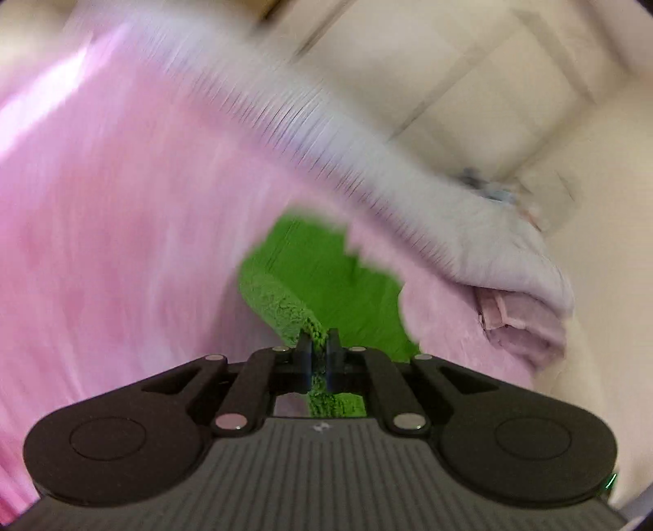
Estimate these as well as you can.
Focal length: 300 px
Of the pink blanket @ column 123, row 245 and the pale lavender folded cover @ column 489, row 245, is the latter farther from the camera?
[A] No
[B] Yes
B
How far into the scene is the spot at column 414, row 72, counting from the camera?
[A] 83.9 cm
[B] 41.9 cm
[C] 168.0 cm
C
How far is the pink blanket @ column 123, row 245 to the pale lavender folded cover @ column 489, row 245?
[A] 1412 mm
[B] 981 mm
B
